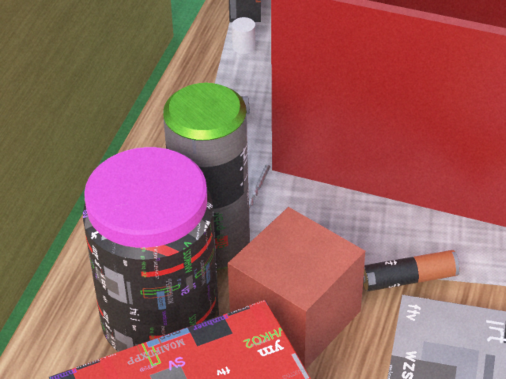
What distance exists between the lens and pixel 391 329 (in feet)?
2.679

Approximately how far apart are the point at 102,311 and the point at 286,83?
0.206 metres

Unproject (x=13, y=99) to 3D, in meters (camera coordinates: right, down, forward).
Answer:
(-0.301, -0.113, 1.539)

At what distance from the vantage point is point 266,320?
726 mm

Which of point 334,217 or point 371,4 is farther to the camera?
point 334,217

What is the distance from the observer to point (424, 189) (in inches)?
34.61

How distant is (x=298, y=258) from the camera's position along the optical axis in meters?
0.779

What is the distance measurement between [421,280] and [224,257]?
136 mm

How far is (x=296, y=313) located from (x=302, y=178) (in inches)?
7.05

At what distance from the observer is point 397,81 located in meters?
0.817

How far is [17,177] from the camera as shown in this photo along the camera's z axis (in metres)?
1.602

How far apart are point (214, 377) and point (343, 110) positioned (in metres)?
0.240

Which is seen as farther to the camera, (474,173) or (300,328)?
(474,173)

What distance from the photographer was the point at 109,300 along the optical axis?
76.2cm

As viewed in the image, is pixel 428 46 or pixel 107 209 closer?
pixel 107 209

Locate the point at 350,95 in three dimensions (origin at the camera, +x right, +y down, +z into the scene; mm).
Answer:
(67, -65, 840)

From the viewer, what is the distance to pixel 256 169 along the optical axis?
922mm
